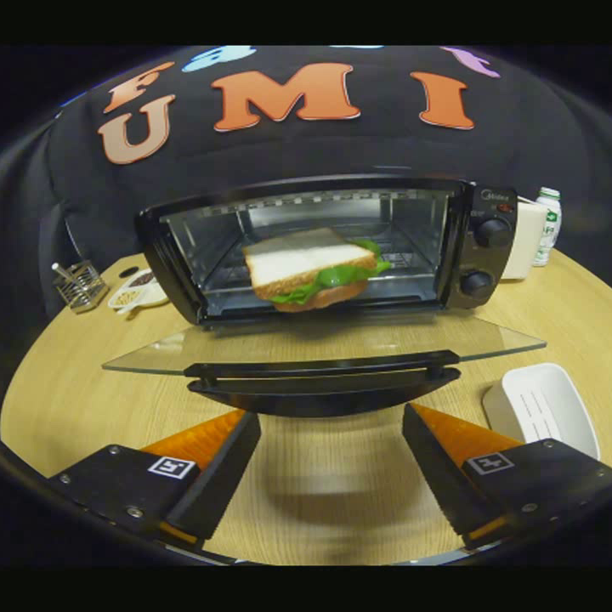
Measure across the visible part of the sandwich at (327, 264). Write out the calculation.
Physical size ≈ 12.2 cm
Edges: (253, 285), (379, 250)
Size in the image = √((379 − 253)² + (285 − 250)²) = 131 px
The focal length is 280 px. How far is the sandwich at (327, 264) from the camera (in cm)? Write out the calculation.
Distance from the camera = focal length × physical size / size in the image = 280 × 12.2 / 131 = 26.1 cm
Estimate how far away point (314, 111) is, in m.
0.539
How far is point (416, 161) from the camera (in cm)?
63.7
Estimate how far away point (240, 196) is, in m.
0.205
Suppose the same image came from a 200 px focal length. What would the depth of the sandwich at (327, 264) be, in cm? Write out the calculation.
Distance from the camera = focal length × physical size / size in the image = 200 × 12.2 / 131 = 18.6 cm
